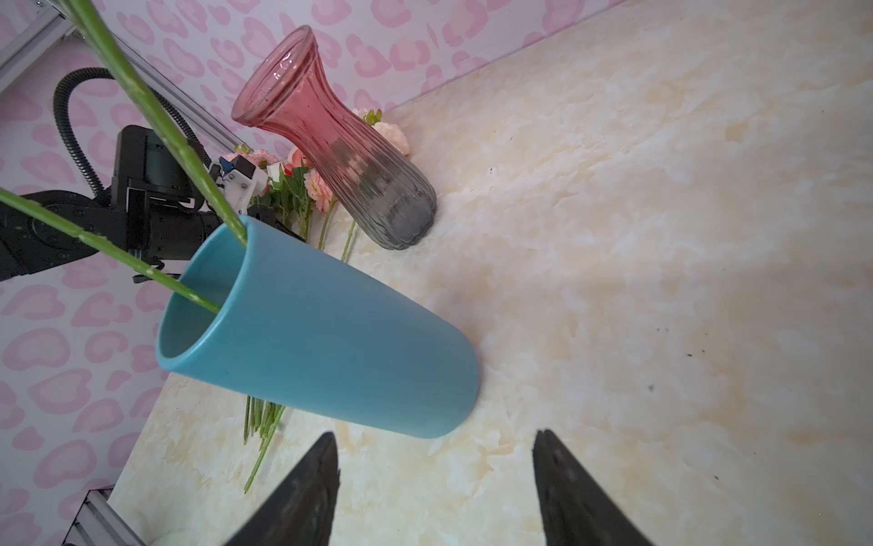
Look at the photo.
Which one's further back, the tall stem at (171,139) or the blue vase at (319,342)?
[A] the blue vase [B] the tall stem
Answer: [A]
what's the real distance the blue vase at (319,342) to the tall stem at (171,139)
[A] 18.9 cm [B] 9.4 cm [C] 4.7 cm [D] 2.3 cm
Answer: [B]
